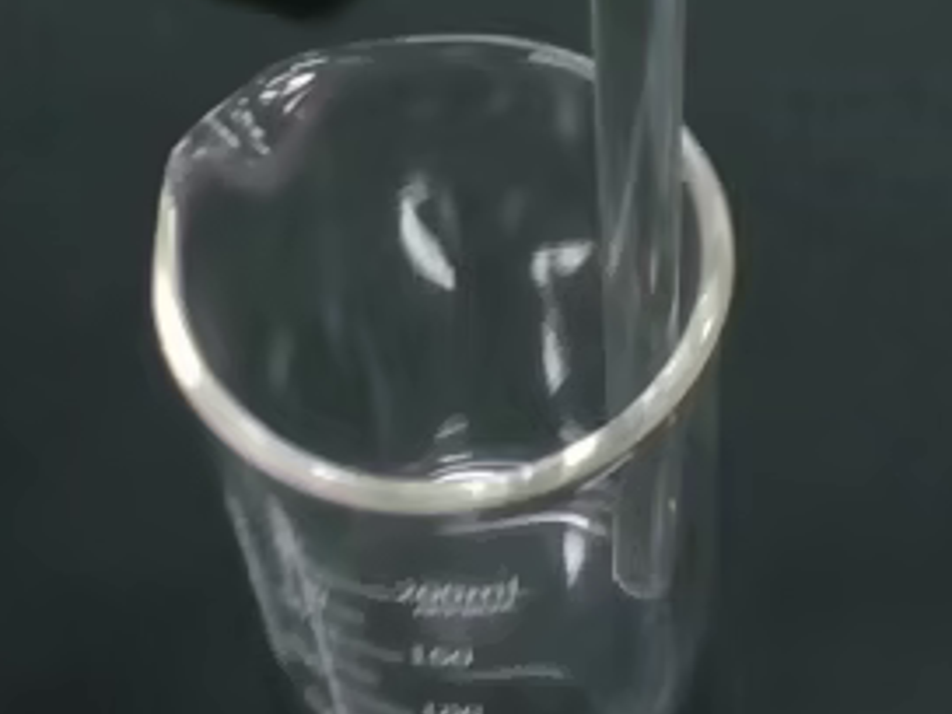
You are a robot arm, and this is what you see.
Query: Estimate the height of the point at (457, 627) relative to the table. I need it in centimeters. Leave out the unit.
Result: 6.4
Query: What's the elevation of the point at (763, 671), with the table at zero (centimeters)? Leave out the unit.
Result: 0.0
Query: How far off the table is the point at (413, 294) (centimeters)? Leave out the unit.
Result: 5.8
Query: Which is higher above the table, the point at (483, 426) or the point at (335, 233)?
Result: point at (335, 233)
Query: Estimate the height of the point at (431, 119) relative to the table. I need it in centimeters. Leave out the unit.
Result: 8.8
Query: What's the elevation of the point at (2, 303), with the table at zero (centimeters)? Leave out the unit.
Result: 0.0
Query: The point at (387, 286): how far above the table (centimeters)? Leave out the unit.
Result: 6.0
